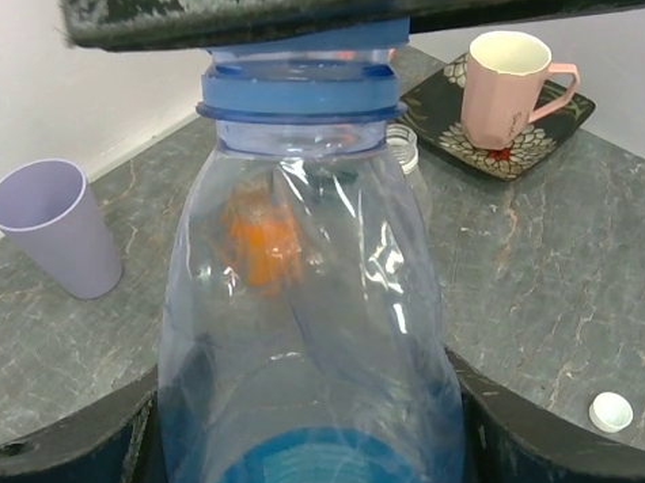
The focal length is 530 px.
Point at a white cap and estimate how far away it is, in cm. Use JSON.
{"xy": [609, 410], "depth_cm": 44.2}
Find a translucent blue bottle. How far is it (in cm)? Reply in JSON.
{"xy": [310, 392], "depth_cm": 8.5}
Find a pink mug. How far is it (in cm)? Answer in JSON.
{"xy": [509, 64], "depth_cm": 55.8}
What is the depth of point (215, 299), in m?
0.09
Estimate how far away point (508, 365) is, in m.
0.48
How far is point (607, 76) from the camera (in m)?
0.64
